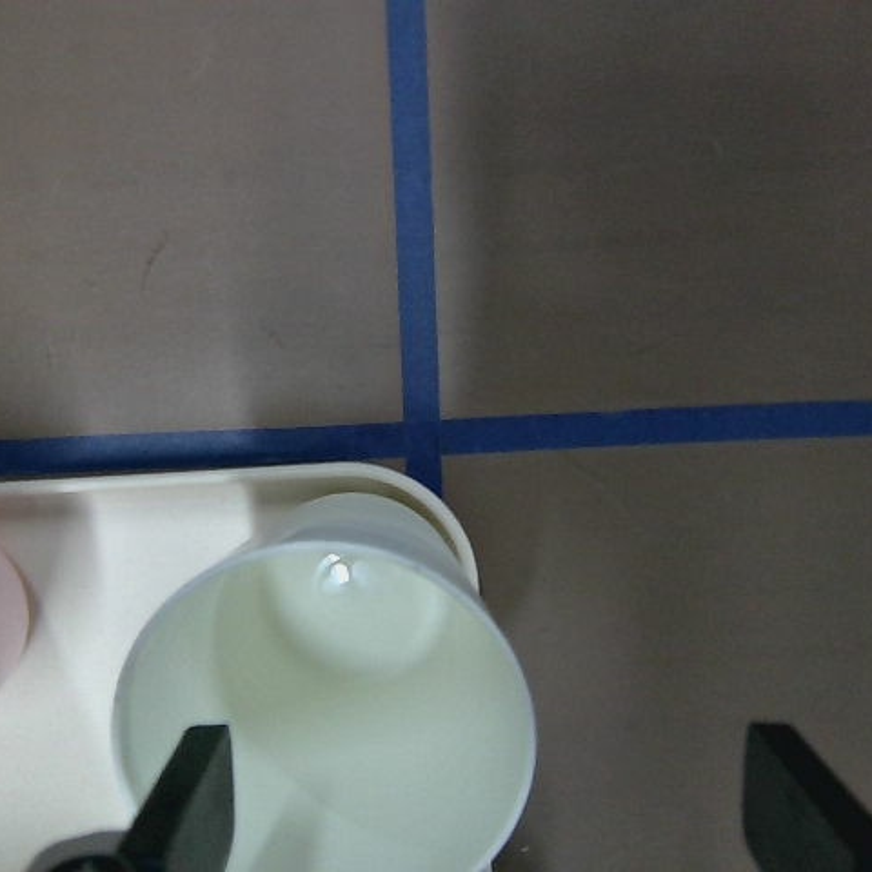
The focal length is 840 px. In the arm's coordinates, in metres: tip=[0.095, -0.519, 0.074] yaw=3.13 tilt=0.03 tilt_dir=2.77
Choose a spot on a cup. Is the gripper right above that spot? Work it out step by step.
Cup: at (347, 653)
Spot straight below the gripper: (470, 606)
Error right in the image: about -0.035 m
Error up in the image: about -0.011 m
Image right, in the arm's axes = (cos(yaw), sin(yaw)) = (cos(3.13), sin(3.13)) = (-1.000, 0.012)
Image up, in the arm's axes = (-sin(yaw), cos(yaw)) = (-0.012, -1.000)
Move = error right * image right + error up * image up = -0.035 * (-1.000, 0.012) + (-0.011) * (-0.012, -1.000) = (0.035, 0.011) m
Goal = tip + move = (0.095, -0.519) + (0.035, 0.011) = (0.130, -0.508) m
Distance to move = sqrt(0.035^2 + 0.011^2) = 0.037 m
Lined up (within 0.02 m)? 0.037 >= 0.02, so no
